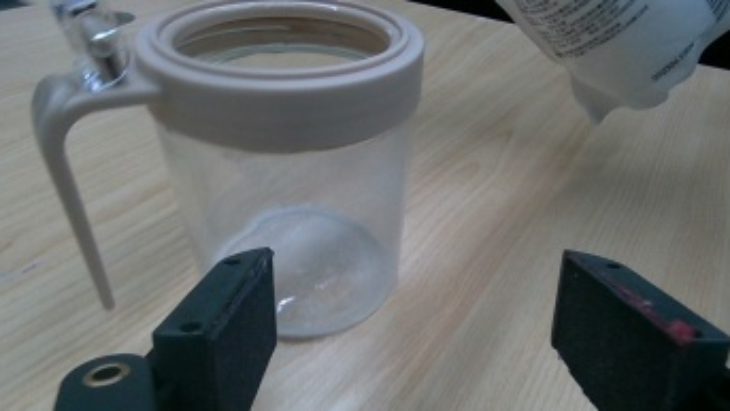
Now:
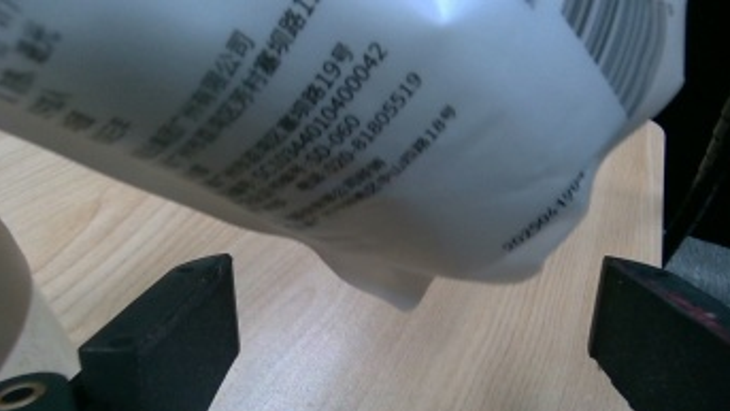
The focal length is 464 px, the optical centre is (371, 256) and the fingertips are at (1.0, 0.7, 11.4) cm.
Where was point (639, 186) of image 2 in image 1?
out of view
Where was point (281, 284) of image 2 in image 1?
[457, 157]
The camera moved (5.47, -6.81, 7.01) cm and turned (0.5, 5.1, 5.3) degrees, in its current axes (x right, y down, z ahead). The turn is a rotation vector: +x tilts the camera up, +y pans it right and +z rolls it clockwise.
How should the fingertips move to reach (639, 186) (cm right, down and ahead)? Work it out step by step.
Match in image 1: out of view, so can't triangulate
Depth: about 26.8 cm
Right of the camera: about 15.7 cm
Down from the camera: about -4.1 cm
From the fingertips = (right, down, depth) - fingertips = (15.7, -4.1, 26.8) - (1.0, 0.7, 11.4) = (14.7, -4.8, 15.4) cm
Would the fingertips close on that exact spot? no
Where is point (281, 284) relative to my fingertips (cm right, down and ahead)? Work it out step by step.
Match in image 1: (457, 157)
Lens distortion: small
Corrected for the turn = (457, 157) rotated by (-0.5, -5.1, -5.3) degrees = (406, 157)
Disparity in y = 157 - 284 = -127 px
Pixels from centre = 157 - 256 = -99 px
Depth = (focal length * move down - pixels from centre * move ahead) / disparity = (464 * (-6.81) - (-99) * 7.01) / (-127) = (-3159.84 - (-693.99)) / (-127) = -2465.85 / (-127) = 19.4 cm
Right of the camera = (x - centre x) * depth / focal length = (281 - 371) * 19.4 / 464 = -3.8 cm
Down from the camera = (y - centre y) * depth / focal length = (284 - 256) * 19.4 / 464 = 1.2 cm
From the fingertips = (right, down, depth) - fingertips = (-3.8, 1.2, 19.4) - (1.0, 0.7, 11.4) = (-4.8, 0.5, 8.0) cm
Would the fingertips close on that exact spot? no
